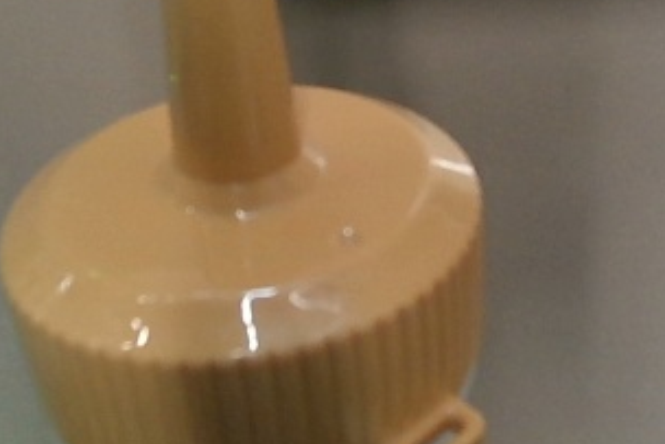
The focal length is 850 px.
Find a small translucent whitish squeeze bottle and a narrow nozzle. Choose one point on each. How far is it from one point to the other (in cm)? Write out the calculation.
Small translucent whitish squeeze bottle: at (243, 272), depth: about 7.3 cm
Narrow nozzle: at (228, 66), depth: about 7.7 cm
Gap in the image plane: about 1.8 cm
Depth gap = 7.7 - 7.3 = 0.4 cm
Distance = sqrt(gap in the image plane^2 + depth gap^2) = sqrt(1.8^2 + 0.4^2) = 1.8 cm
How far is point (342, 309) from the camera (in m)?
0.07
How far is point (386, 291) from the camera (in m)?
0.07
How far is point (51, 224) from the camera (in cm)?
8.1
